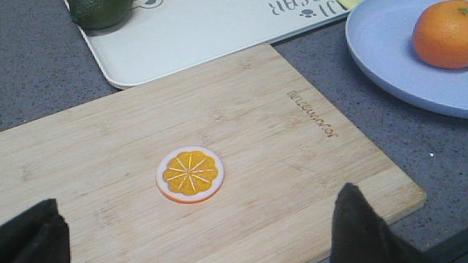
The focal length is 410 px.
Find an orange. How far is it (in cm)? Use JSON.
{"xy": [444, 38], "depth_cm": 41.1}
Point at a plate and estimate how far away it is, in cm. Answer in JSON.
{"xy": [379, 27], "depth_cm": 48.8}
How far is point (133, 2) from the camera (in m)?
0.57
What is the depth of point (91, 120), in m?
0.40
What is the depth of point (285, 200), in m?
0.33
